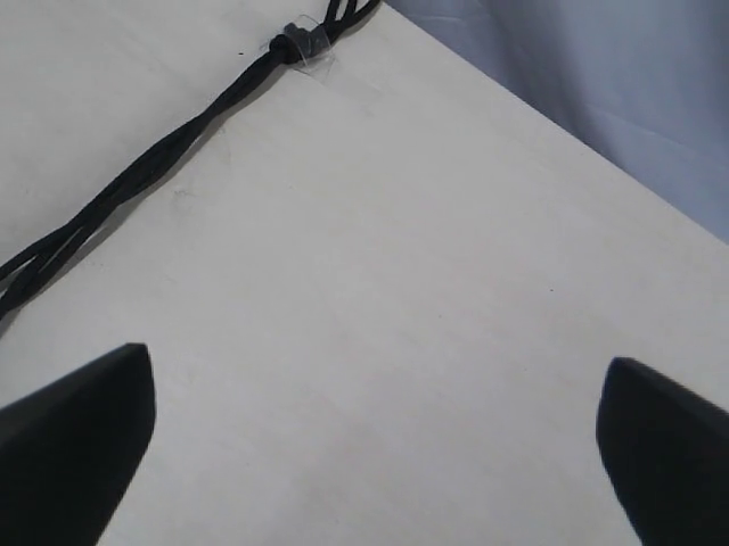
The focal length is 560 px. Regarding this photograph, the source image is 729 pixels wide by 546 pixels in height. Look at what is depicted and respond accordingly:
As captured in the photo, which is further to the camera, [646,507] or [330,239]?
[330,239]

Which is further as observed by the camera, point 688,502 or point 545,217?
point 545,217

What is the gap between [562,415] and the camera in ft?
1.230

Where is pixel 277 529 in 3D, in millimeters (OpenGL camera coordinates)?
(-46, -148, -300)

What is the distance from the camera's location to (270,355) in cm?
34.2

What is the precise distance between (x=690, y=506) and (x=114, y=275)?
1.059 ft

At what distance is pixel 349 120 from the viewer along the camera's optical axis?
44.6cm

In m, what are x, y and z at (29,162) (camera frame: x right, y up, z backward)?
(-0.212, 0.056, -0.360)

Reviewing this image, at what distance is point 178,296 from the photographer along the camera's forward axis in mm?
345

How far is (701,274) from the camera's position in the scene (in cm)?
46.8

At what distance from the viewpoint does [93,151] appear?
0.375m

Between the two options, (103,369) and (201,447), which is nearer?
(103,369)

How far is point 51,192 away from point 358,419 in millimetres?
237

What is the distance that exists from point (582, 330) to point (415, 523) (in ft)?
0.611

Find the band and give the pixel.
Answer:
(294, 47)

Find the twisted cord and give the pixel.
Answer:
[172, 141]

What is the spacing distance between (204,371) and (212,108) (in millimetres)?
192

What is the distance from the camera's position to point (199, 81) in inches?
16.76

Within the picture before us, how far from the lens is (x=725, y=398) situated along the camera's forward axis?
0.417 m
